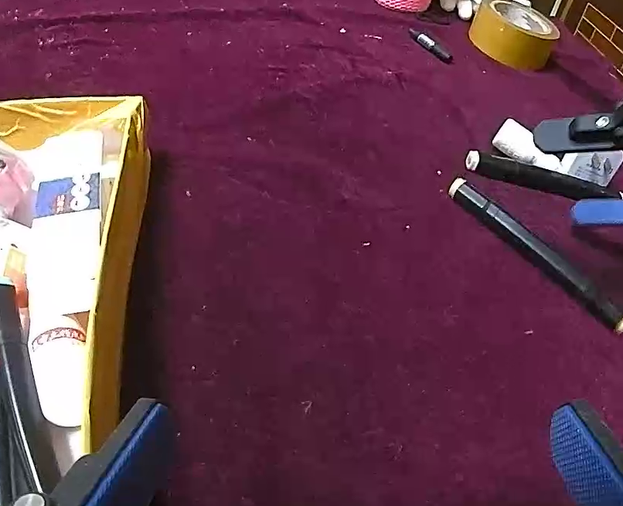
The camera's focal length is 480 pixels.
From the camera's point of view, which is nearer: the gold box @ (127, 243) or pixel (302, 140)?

It looks like the gold box @ (127, 243) is nearer.

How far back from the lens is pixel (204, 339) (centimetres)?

The camera is 21.4 cm from pixel (204, 339).

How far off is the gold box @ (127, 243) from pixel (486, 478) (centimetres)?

Somewhere around 20.0 cm.

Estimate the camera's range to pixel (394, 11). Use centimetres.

Around 54.4 cm.

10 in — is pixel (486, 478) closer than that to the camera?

yes

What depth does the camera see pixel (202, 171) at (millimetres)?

Its depth is about 291 mm.

